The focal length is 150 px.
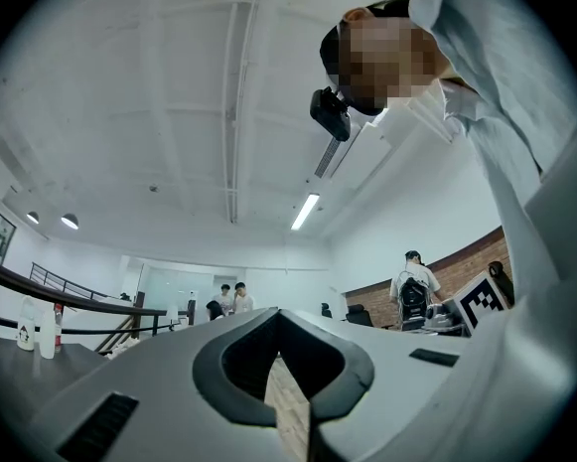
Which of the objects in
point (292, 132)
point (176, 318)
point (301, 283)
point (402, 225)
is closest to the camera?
point (176, 318)

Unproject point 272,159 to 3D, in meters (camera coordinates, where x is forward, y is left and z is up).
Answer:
(2.575, 0.283, 1.314)

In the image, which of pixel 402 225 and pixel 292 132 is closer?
pixel 292 132

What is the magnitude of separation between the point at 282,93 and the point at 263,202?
2317 mm

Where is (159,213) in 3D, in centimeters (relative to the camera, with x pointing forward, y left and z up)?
(334.9, 359.6, 51.3)

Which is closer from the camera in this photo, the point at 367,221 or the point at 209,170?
the point at 209,170

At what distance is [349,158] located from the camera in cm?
187.7

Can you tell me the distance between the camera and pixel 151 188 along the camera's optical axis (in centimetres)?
195.5

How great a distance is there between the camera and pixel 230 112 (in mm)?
1738

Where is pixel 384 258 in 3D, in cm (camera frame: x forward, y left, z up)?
(277.6, -198.7, -56.7)

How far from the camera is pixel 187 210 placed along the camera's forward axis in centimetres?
349.2

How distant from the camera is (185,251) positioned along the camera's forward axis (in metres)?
3.28

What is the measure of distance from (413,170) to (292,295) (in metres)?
3.87

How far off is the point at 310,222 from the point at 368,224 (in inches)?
60.04

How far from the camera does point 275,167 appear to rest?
272.9cm

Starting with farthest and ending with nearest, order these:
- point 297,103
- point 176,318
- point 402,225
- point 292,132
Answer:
point 402,225 → point 292,132 → point 297,103 → point 176,318

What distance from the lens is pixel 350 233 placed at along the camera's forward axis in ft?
12.68

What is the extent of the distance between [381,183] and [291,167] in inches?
77.39

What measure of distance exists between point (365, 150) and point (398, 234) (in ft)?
5.78

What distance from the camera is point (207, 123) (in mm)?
1912

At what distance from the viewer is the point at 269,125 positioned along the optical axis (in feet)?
6.70

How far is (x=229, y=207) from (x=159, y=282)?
4.08m

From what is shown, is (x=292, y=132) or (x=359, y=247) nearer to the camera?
(x=292, y=132)
